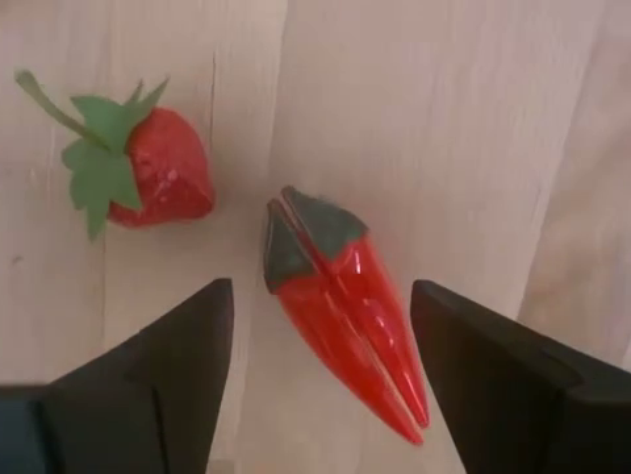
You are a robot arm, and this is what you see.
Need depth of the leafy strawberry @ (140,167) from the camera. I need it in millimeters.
About 91 millimeters from the camera.

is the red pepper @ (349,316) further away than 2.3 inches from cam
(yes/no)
yes

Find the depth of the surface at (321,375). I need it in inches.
It's roughly 5.8 inches from the lens.

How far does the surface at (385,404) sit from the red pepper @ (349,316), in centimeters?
Close to 3.0 centimeters.

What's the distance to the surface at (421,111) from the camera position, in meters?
I'd estimate 0.130 meters.

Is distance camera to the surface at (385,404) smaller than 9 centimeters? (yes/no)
no

